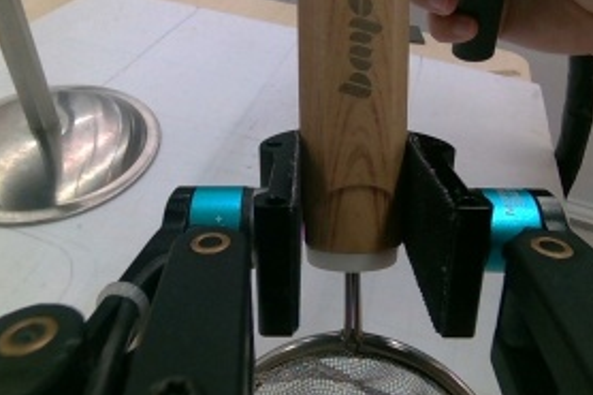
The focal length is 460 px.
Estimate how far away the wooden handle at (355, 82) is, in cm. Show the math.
Actual size ≈ 2.0 cm
Edges: (299, 82), (406, 82)
Apparent size = 406 − 299 = 107 px
Distance from the camera = focal length × actual size ÷ apparent size = 460 × 2.0 ÷ 107 = 8.6 cm
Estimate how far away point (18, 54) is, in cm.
27.3
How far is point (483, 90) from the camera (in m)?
0.451
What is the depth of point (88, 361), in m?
0.055
